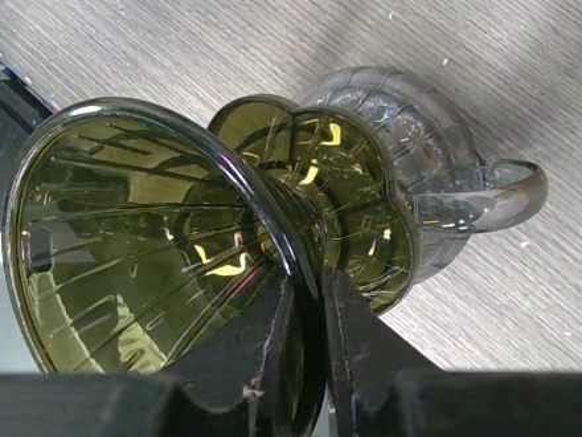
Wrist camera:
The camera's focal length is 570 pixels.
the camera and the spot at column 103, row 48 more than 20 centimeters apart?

Yes.

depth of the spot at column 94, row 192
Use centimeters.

That's 17.2 centimeters.

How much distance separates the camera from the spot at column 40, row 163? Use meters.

The camera is 0.161 meters from the spot at column 40, row 163.

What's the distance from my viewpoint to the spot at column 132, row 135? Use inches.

I'd estimate 6.1 inches.

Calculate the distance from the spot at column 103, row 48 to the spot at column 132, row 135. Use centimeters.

They're about 22.9 centimeters apart.

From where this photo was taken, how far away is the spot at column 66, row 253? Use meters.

Around 0.176 meters.

